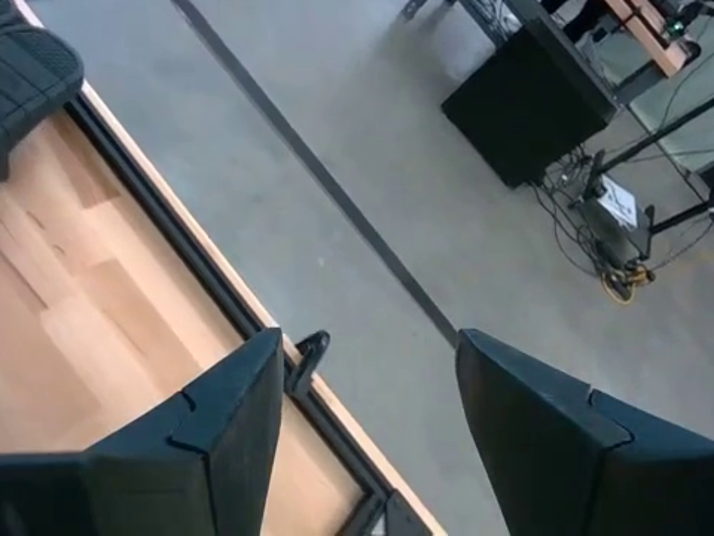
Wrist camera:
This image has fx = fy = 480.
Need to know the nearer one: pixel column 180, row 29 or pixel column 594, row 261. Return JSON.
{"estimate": "pixel column 180, row 29"}
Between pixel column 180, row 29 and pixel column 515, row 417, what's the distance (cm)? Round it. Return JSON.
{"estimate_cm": 208}
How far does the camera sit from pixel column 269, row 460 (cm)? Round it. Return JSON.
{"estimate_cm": 9}
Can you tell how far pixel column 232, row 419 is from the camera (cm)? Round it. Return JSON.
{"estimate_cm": 7}
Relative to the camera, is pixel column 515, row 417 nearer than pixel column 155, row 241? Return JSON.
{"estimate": true}
